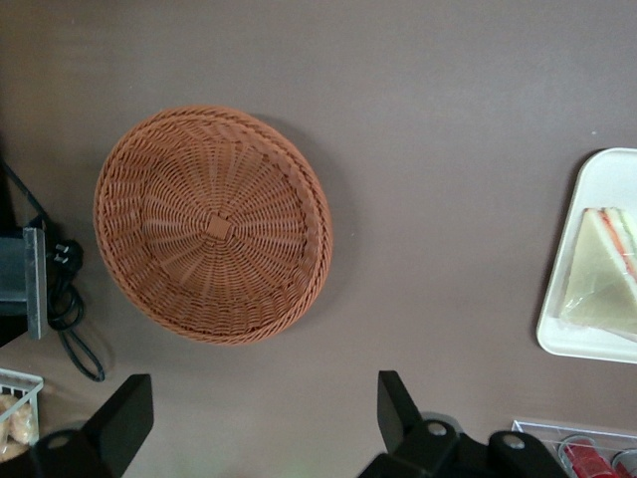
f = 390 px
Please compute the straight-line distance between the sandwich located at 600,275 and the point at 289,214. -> A straight line from the sandwich located at 600,275 to the point at 289,214 would be 36.7 centimetres long.
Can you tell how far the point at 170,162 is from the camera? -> The point at 170,162 lies at roughly 47.9 centimetres from the camera.
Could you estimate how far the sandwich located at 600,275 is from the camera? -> Measured from the camera, the sandwich located at 600,275 is 43.5 centimetres away.
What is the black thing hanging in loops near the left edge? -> A cable
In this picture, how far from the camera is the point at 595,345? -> From where the picture was taken, the point at 595,345 is about 50.4 centimetres away.
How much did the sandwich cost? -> Can't tell from the photo
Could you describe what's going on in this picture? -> A grey surface is seen from above, with a round woven basket lying on it and a wrapped sandwich on a white tray at the right. A coiled black cable and a metal object are at the left, with a white basket of packaged items below them. Black gripper fingers reach in from the bottom edge, near a clear container holding red cans.
